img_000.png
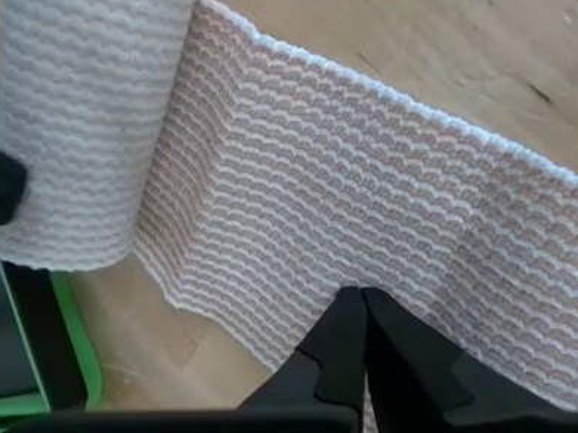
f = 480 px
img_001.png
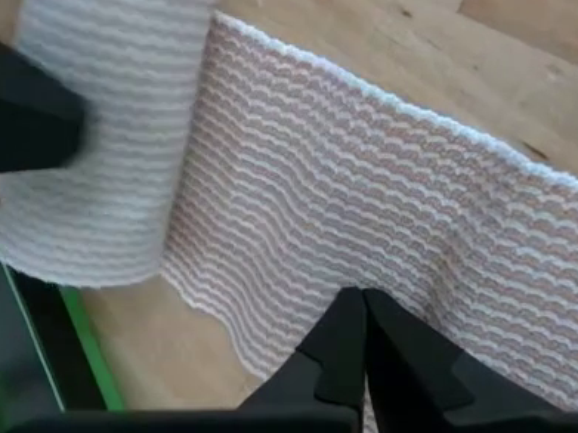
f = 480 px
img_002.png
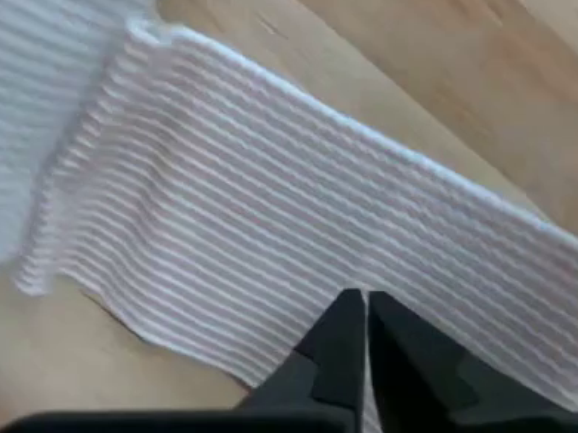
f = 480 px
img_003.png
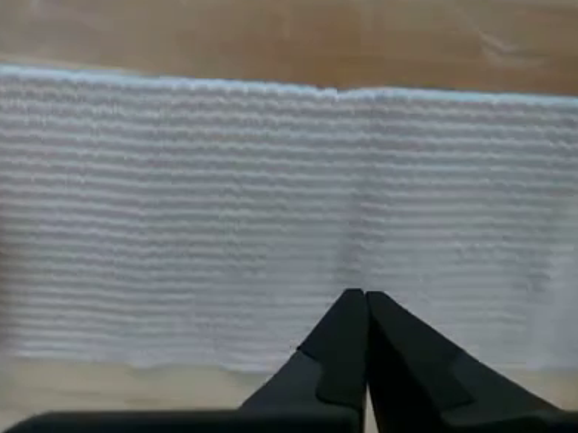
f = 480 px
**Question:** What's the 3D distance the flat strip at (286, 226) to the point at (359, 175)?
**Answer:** 0.9in.

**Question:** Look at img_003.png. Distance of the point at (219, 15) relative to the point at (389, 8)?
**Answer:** 1.5in.

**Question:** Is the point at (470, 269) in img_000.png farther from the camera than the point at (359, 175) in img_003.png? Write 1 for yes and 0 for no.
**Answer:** 0

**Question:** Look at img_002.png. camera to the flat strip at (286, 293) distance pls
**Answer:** 4.7in.

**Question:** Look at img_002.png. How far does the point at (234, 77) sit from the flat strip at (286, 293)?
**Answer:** 2.1in.

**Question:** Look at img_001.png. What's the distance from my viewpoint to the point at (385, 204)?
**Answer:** 3.3in.

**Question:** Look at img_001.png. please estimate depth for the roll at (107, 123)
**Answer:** 3.9in.

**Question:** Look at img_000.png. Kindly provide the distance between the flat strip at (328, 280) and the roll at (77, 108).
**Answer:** 2.5in.

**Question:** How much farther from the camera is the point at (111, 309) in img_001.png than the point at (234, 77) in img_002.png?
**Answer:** 1.0in.

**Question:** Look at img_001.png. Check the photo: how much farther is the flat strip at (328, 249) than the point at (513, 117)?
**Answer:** 0.9in.

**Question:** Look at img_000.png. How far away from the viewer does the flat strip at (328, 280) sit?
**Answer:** 4.1in.

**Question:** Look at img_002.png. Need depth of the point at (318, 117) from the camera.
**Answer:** 4.3in.

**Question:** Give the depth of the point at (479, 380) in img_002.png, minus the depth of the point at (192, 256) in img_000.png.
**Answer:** -2.2in.

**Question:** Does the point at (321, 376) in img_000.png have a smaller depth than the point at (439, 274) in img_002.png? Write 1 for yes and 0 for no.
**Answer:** 1

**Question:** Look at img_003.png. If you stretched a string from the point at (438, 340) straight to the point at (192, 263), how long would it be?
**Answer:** 2.7in.

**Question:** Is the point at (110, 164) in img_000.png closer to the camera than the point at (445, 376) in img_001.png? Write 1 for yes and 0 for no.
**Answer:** 0

